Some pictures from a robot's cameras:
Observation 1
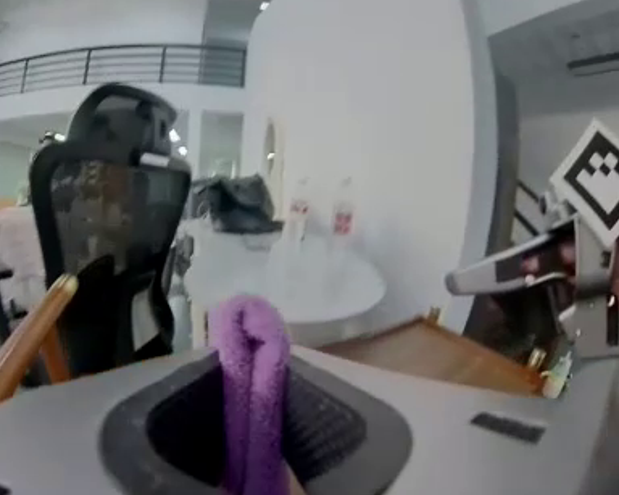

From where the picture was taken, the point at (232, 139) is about 408.0 centimeters away.
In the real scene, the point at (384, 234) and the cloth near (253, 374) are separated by 75.3 centimeters, point to point.
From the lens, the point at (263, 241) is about 78.1 centimeters away.
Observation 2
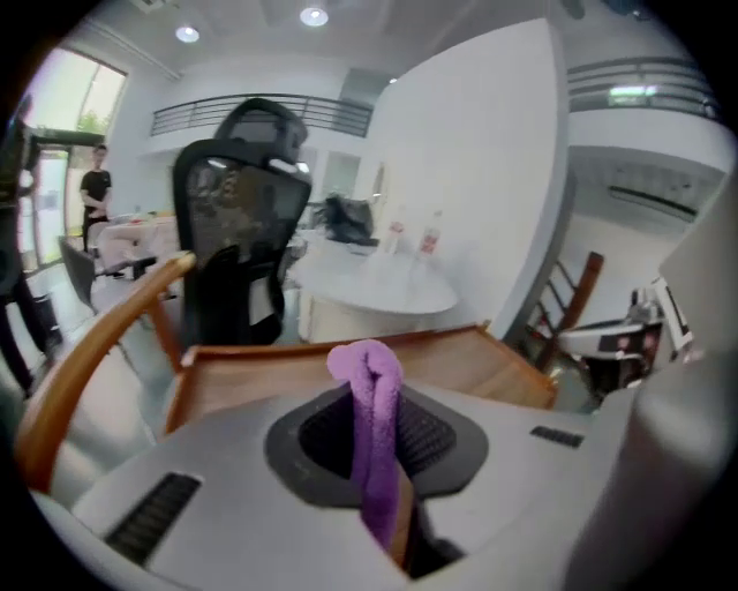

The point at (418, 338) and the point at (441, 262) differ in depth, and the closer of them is the point at (418, 338).
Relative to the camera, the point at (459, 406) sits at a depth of 6.2 centimeters.
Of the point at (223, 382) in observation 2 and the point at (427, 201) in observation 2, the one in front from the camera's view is the point at (223, 382) in observation 2.
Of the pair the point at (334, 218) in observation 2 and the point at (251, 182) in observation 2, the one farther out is the point at (334, 218) in observation 2.
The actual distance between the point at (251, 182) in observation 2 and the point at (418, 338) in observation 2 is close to 54.8 centimeters.
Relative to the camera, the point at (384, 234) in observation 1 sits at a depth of 78.6 centimeters.
